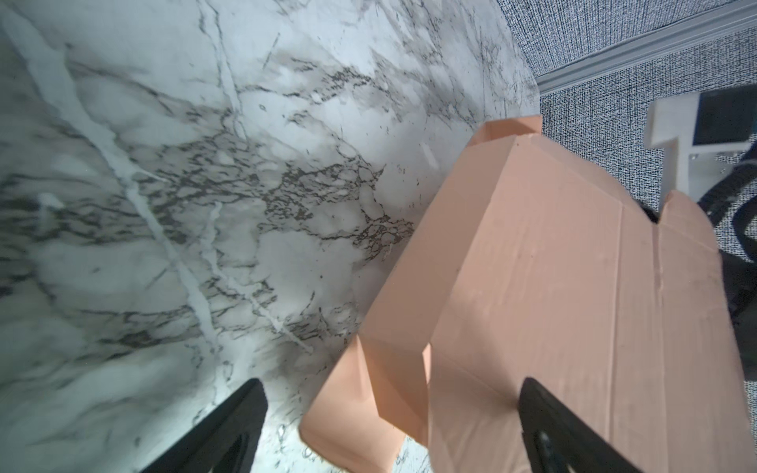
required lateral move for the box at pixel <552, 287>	right
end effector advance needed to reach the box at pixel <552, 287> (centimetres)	3.7
